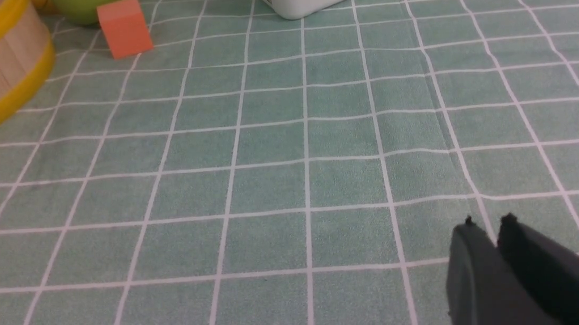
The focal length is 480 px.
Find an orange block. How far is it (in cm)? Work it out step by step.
Pixel: (120, 14)
Edges: (116, 2), (133, 54)
Size in pixels = sqrt((133 - 116)^2 + (54 - 2)^2) = 55 px
Physical size ≈ 4.5 cm
Depth = focal length * physical size / size in pixels = 480 * 4.5 / 55 = 39.3 cm
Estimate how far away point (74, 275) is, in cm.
26.2
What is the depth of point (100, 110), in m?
0.37
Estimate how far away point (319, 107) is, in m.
0.34
